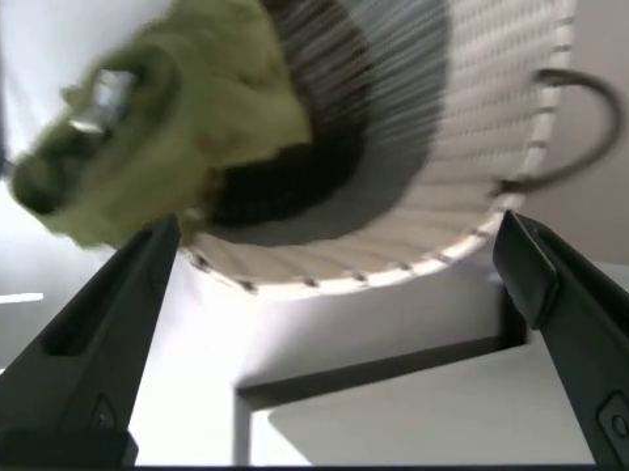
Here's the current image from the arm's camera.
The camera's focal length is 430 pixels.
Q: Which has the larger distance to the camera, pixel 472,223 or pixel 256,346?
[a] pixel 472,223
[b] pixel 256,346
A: b
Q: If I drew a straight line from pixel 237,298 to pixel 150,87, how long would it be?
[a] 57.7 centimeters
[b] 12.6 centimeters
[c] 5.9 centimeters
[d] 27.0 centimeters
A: a
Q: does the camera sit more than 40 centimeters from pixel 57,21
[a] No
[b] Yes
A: b
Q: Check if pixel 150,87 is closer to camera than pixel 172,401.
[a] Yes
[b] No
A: a
